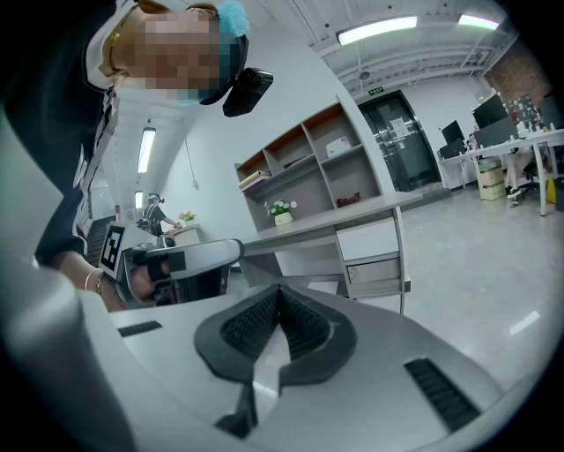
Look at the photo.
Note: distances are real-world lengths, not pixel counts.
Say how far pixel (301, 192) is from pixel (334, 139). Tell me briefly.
Approximately 15.8 inches.
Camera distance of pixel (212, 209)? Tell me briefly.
About 59.8 inches.
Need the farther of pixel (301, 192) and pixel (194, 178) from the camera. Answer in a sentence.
The more distant is pixel (194, 178).
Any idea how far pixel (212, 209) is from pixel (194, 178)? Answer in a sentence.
I get 23.5 inches.
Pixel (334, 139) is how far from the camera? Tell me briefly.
28.3 inches, roughly.
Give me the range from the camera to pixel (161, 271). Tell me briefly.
Roughly 4.2 inches from the viewpoint.
